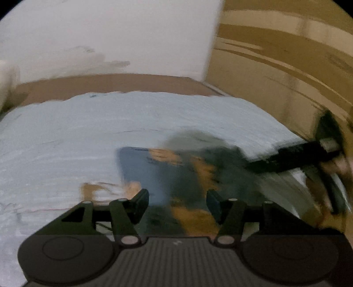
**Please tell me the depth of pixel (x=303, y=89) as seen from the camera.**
Along the camera's viewing axis, pixel (x=303, y=89) is 64.4 centimetres out.

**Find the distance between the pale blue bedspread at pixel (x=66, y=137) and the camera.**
The picture puts the pale blue bedspread at pixel (x=66, y=137) at a depth of 31.2 centimetres.

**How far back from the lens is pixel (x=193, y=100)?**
Pixel (x=193, y=100) sits 63.4 centimetres from the camera.

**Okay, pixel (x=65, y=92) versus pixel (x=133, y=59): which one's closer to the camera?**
Pixel (x=65, y=92) and pixel (x=133, y=59) differ in depth, and the closer of them is pixel (x=65, y=92).

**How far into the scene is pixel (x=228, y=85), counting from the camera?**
Pixel (x=228, y=85) is at a depth of 119.8 centimetres.

